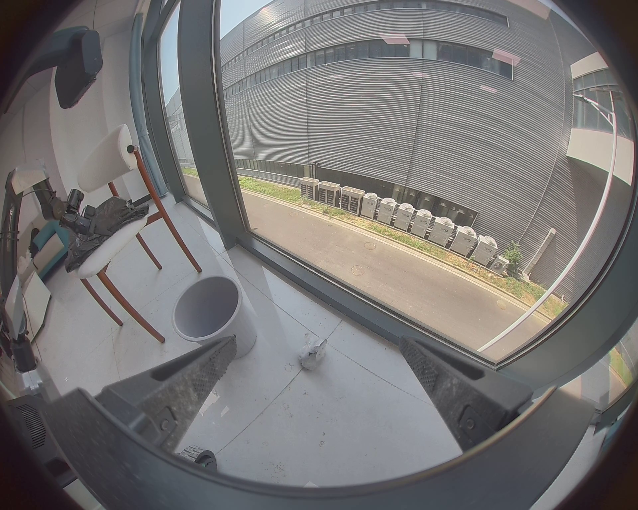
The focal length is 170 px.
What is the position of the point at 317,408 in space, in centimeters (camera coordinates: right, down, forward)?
(0.0, 46.3, 41.9)

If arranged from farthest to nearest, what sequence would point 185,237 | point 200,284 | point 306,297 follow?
point 185,237 > point 306,297 > point 200,284

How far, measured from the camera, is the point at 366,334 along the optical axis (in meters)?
0.608

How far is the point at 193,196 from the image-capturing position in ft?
5.407

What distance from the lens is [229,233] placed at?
0.952 metres

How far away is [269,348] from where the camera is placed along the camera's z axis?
569 mm

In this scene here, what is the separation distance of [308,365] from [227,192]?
89.8cm

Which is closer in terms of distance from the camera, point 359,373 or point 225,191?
point 359,373

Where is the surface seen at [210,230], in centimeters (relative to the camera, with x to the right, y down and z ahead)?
(-81.3, -19.0, 118.1)

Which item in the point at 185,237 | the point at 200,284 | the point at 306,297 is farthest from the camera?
the point at 185,237

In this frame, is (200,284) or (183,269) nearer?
(200,284)

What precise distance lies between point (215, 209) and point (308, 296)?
66.3 centimetres

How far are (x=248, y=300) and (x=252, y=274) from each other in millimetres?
162

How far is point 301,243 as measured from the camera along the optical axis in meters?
0.817

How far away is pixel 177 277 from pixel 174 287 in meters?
0.082

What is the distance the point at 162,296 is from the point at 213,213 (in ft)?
1.745

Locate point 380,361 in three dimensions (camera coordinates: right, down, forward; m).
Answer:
(0.220, 0.367, 0.525)

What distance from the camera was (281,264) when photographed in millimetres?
820

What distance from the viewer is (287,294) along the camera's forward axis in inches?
29.64

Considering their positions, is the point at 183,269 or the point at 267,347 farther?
the point at 183,269

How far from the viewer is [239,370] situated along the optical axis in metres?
0.500

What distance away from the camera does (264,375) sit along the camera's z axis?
19.51 inches

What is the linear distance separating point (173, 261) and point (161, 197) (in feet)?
6.564
